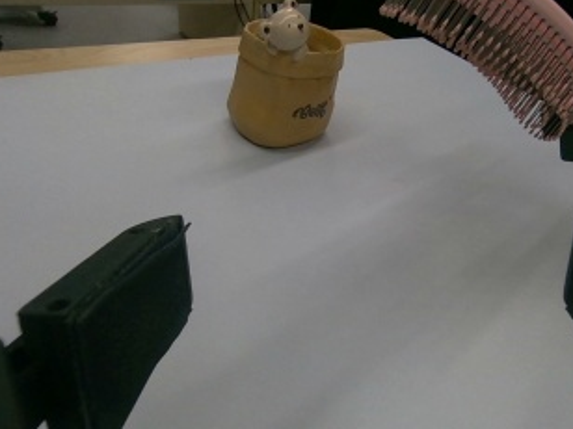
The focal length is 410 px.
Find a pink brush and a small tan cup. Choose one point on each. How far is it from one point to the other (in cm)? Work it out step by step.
Pink brush: at (497, 23), depth ≈ 17.8 cm
Small tan cup: at (281, 99), depth ≈ 29.1 cm
Difference in the image plane ≈ 11.1 cm
Depth difference = 29.1 - 17.8 = 11.3 cm
Distance = √(difference in the image plane² + depth difference²) = √(11.1² + 11.3²) = 15.8 cm
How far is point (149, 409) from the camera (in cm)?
16.0
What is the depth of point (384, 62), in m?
0.533
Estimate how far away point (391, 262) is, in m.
0.253
